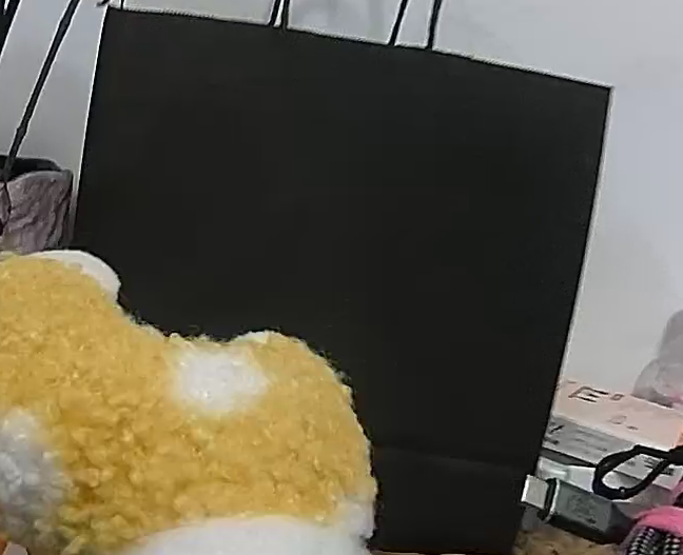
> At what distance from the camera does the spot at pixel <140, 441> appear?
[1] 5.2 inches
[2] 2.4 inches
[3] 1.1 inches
[1]
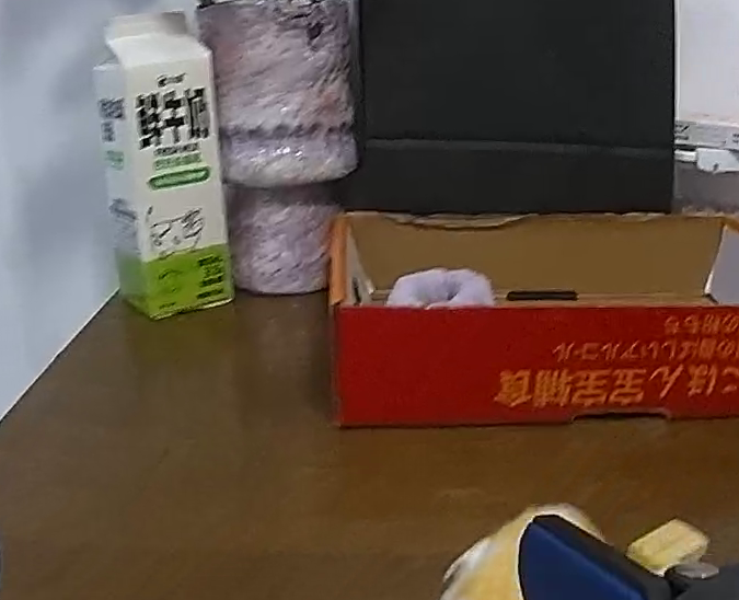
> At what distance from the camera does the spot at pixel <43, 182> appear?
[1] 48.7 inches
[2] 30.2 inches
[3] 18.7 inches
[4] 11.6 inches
[2]
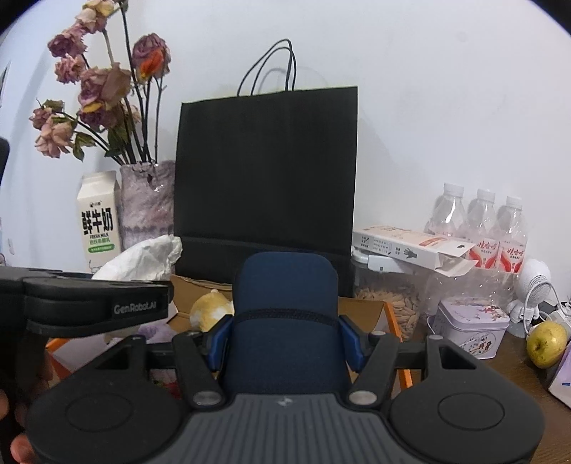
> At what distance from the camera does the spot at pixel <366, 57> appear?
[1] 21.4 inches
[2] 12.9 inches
[2]
